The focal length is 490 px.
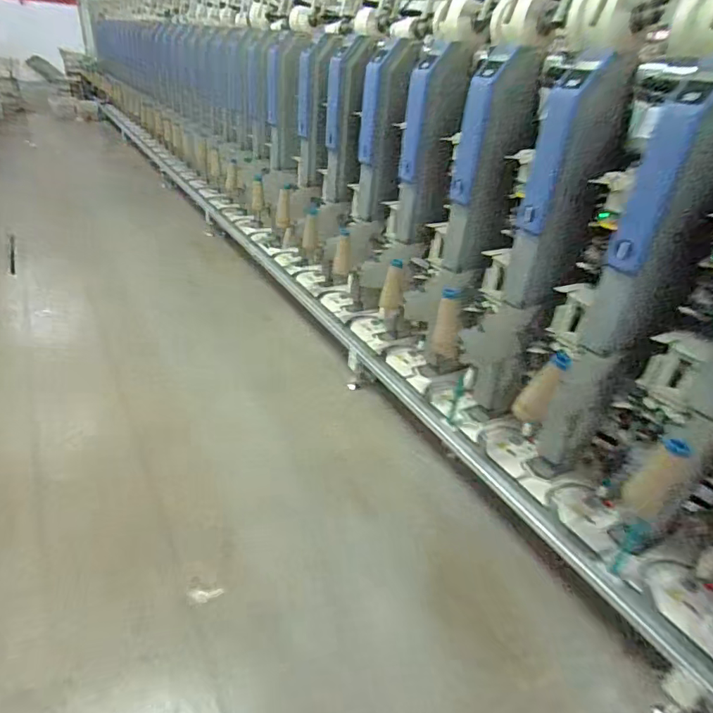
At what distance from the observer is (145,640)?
4.247 ft

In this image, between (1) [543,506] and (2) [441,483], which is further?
(2) [441,483]

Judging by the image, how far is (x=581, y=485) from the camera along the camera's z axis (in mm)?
1555

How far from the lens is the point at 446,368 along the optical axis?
6.695ft

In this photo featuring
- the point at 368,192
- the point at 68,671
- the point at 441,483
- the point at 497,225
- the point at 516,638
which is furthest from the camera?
the point at 368,192

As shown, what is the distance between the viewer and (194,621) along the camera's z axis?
1.348m

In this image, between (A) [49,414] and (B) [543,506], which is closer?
(B) [543,506]

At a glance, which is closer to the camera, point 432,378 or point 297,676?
point 297,676

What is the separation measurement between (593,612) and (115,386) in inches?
82.83

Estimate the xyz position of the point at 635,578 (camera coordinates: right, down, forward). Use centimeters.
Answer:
(76.0, 60.4, 135.0)

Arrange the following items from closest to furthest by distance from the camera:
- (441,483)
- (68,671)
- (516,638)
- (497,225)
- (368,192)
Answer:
(68,671)
(516,638)
(497,225)
(441,483)
(368,192)

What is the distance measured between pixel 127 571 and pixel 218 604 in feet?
0.993

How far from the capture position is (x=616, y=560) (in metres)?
1.392

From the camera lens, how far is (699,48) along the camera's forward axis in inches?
43.80

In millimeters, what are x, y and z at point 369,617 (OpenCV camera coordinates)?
(37, 781, 1456)

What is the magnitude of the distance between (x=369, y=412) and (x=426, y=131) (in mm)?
1158

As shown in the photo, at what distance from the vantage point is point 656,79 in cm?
121.4

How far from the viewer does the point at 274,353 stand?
2.508 metres

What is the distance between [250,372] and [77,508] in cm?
100.7

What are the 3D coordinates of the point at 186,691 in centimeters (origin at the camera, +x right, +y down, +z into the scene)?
(-42.8, 84.1, 120.9)

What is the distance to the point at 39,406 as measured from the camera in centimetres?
209.3

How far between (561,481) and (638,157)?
975 millimetres

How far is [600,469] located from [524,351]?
43.5cm
